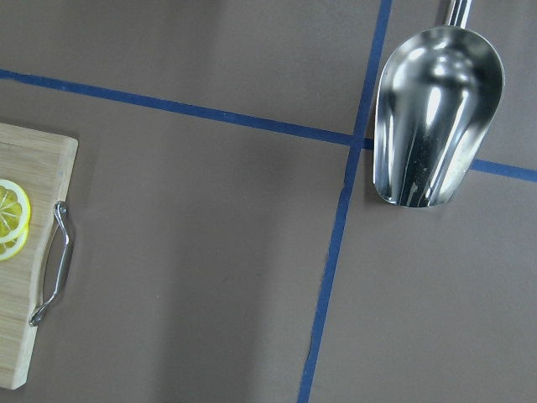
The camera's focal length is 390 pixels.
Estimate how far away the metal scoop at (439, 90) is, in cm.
30.6
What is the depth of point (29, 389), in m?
0.372
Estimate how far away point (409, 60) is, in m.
0.320
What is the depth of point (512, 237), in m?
0.343
